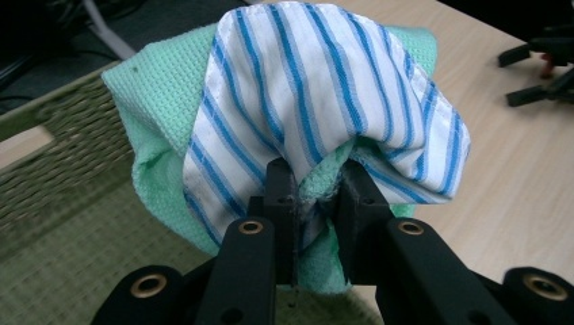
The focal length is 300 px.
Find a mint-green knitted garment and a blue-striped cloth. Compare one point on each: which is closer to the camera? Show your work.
Mint-green knitted garment: pixel (155, 84), depth ≈ 11.1 cm
Blue-striped cloth: pixel (317, 87), depth ≈ 8.7 cm
Depths: 8.7 < 11.1
Answer: blue-striped cloth
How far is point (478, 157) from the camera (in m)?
0.37
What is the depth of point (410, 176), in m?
0.10
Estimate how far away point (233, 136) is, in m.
0.11
